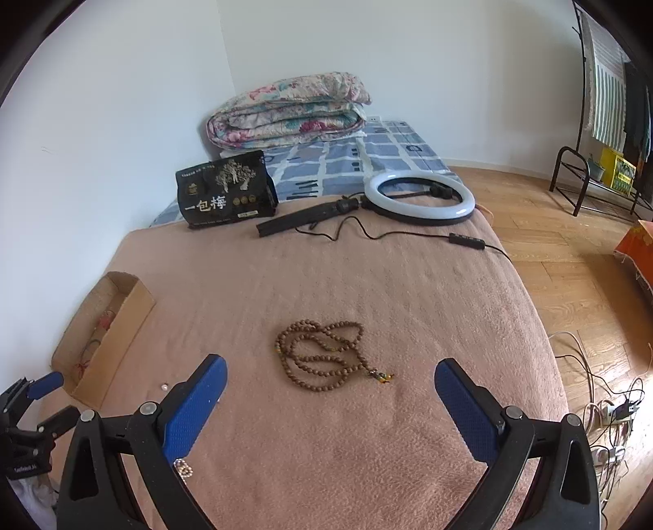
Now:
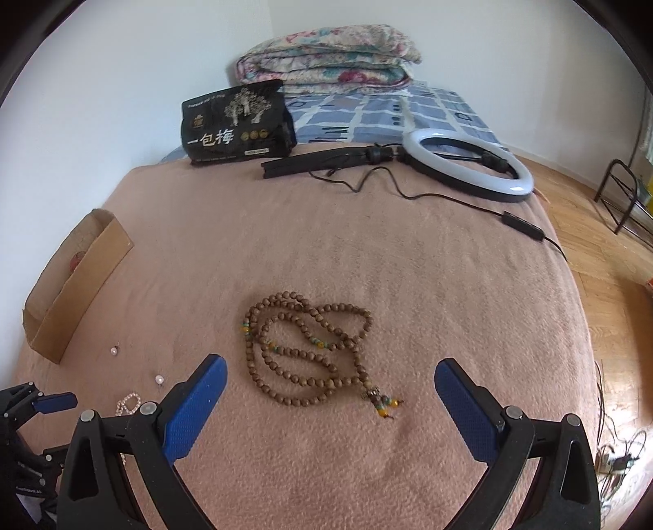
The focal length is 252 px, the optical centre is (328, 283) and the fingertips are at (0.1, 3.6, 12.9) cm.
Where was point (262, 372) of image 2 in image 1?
[297, 374]
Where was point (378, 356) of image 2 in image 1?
[371, 350]
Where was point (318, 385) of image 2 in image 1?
[337, 374]
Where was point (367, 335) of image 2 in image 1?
[362, 338]
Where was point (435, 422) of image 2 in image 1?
[418, 384]
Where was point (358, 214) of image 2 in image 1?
[339, 258]
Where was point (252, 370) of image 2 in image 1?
[290, 374]
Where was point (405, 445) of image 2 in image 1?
[402, 402]
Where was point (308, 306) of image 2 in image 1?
[319, 327]
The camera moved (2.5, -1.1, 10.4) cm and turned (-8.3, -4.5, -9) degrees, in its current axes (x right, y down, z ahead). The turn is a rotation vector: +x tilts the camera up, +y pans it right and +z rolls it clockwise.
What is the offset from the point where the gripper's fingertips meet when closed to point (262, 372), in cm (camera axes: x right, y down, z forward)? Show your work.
In image 1: (297, 374)
Lens distortion: small
With the camera's turn undone = (297, 374) rotated by (8.3, 4.5, 9) degrees = (307, 330)
Shift in x = 307 − 262 = 45 px
Pixels from centre = 307 − 328 = -21 px
Depth = (focal length × move right − pixels from centre × move ahead) ÷ shift = (252 × 2.5 − (-21) × 10.4) ÷ 45 = (630 − (-218.4)) ÷ 45 = 848.4 ÷ 45 = 18.9 cm
Right of the camera ≈ -5.3 cm
Down from the camera ≈ 7.2 cm
From the fingertips = (right, down, depth) − fingertips = (-5.3, 7.2, 18.9) − (0.1, 3.6, 12.9) = (-5.4, 3.6, 6.0) cm
Between the fingers? no
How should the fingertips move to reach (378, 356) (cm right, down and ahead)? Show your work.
In image 1: (371, 350)
Lens distortion: small
With the camera's turn undone = (371, 350) rotated by (8.3, 4.5, 9) degrees = (382, 320)
Shift in y = 320 − 356 = -36 px
Pixels from centre = 320 − 283 = 37 px
Depth = (focal length × move down − pixels from centre × move ahead) ÷ shift = (252 × (-1.1) − 37 × 10.4) ÷ (-36) = (-277.2 − 384.8) ÷ (-36) = -662 ÷ (-36) = 18.4 cm
Right of the camera ≈ 3.8 cm
Down from the camera ≈ 5.7 cm
From the fingertips = (right, down, depth) − fingertips = (3.8, 5.7, 18.4) − (0.1, 3.6, 12.9) = (3.7, 2.1, 5.5) cm
Between the fingers? no
